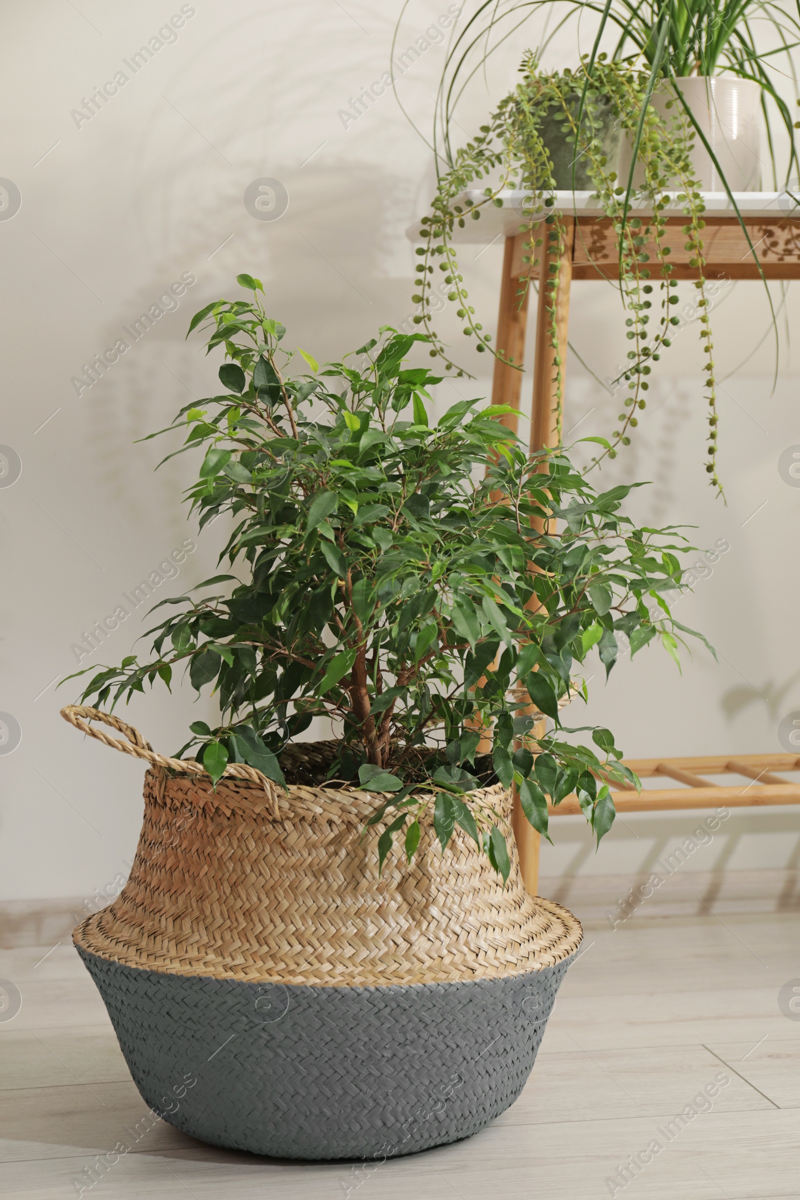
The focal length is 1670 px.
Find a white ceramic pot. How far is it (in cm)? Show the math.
Position in the image: (719, 130)
Edges: (701, 76), (739, 191)
Size in pixels = √((739 - 701)² + (191 - 76)²) = 121 px
True size ≈ 11.7 cm
Distance = focal length · true size / size in pixels = 1670 · 11.7 / 121 = 161.5 cm
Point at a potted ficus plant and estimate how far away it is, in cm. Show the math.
Position in the image: (394, 815)
Edges: (304, 1157), (417, 335)
Size in pixels = √((417 - 304)² + (1157 - 335)²) = 830 px
True size ≈ 60.9 cm
Distance = focal length · true size / size in pixels = 1670 · 60.9 / 830 = 122.5 cm
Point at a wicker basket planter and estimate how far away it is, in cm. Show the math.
Position in the image: (317, 970)
Edges: (119, 898), (536, 1049)
Size in pixels = √((536 - 119)² + (1049 - 898)²) = 443 px
True size ≈ 32.3 cm
Distance = focal length · true size / size in pixels = 1670 · 32.3 / 443 = 121.8 cm
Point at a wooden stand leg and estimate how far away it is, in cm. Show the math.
Position in the image: (541, 441)
Edges: (527, 887), (565, 220)
Size in pixels = √((565 - 527)² + (887 - 220)²) = 668 px
True size ≈ 61.4 cm
Distance = focal length · true size / size in pixels = 1670 · 61.4 / 668 = 153.5 cm
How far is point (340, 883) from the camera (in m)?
1.209
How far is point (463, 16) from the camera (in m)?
1.766
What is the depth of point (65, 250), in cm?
171.1
